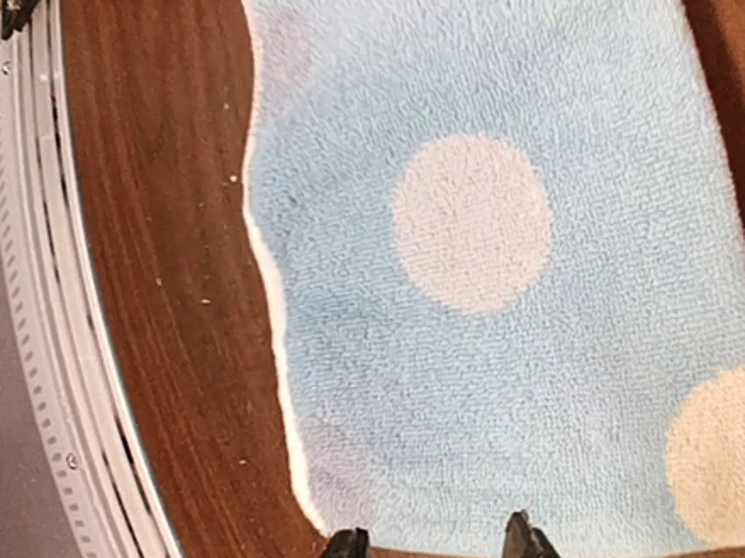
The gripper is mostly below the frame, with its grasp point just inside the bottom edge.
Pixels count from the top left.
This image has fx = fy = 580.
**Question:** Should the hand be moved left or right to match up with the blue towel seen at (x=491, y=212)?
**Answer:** right

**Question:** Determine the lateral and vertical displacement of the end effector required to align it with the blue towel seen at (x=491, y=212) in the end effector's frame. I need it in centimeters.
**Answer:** 1.4 to the right; 3.7 up

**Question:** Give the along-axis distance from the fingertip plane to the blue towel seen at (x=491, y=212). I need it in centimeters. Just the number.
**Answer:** 7.4

